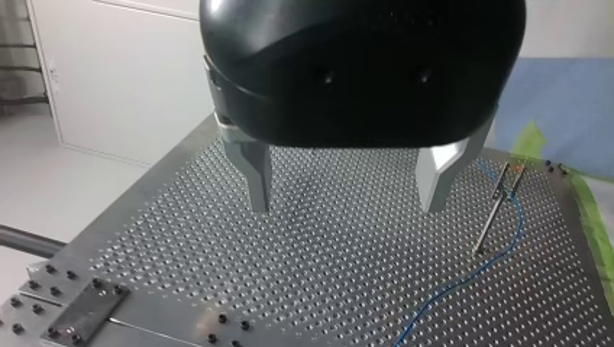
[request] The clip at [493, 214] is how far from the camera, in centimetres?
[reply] about 69.8 centimetres
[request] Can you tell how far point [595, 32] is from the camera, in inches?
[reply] about 55.4 inches
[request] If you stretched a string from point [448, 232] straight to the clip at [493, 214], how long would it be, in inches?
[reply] about 3.7 inches
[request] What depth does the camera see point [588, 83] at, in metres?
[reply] about 1.270 metres
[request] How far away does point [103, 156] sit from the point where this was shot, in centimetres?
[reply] about 201.8 centimetres
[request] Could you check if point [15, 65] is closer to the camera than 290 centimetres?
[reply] yes
